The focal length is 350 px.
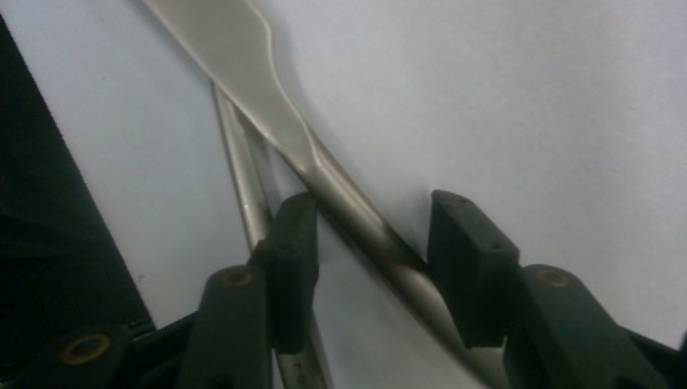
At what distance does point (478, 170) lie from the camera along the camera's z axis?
0.111 m

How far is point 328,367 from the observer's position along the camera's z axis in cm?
11.6

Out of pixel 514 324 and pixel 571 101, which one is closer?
pixel 514 324

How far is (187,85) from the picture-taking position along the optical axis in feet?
0.330

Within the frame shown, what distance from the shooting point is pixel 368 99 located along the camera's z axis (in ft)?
0.347

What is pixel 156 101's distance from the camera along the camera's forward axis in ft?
0.332

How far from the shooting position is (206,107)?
102 millimetres

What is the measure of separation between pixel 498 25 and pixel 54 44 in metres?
0.128

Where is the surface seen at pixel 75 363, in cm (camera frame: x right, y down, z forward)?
(-3.9, 2.5, 5.1)

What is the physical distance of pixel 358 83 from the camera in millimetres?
105

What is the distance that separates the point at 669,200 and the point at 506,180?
58 millimetres

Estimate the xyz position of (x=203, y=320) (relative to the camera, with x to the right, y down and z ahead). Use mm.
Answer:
(-22, 20, 55)

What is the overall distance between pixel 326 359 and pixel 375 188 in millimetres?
58

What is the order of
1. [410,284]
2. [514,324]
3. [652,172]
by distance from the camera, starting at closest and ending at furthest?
[514,324], [410,284], [652,172]

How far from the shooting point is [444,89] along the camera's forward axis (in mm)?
107

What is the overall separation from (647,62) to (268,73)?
11.9 cm

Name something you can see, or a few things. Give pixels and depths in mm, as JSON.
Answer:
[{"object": "fork handle", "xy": [243, 174], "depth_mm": 105}, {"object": "knife handle", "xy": [357, 214], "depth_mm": 92}]

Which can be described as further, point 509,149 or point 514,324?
point 509,149
